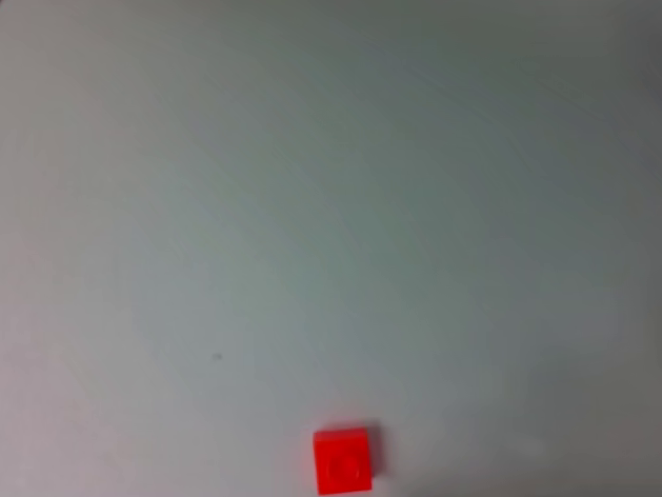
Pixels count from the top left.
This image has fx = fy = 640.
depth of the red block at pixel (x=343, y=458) Depth: 18.5 cm.
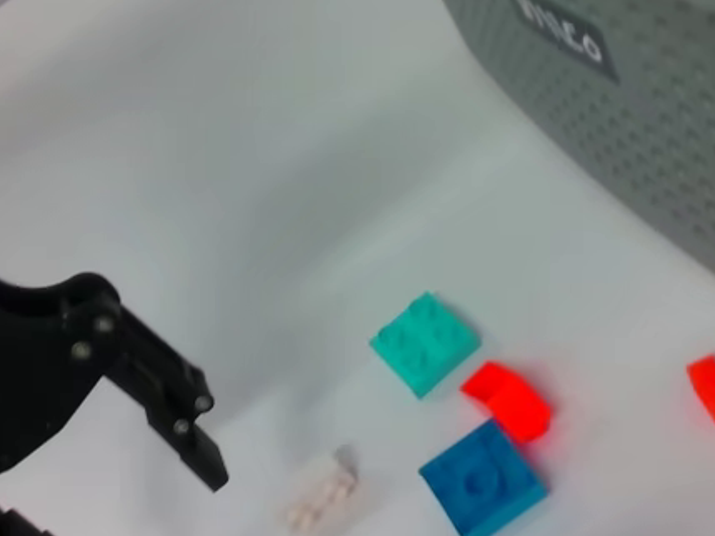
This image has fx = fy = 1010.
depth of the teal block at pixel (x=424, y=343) Depth: 38.3 cm.
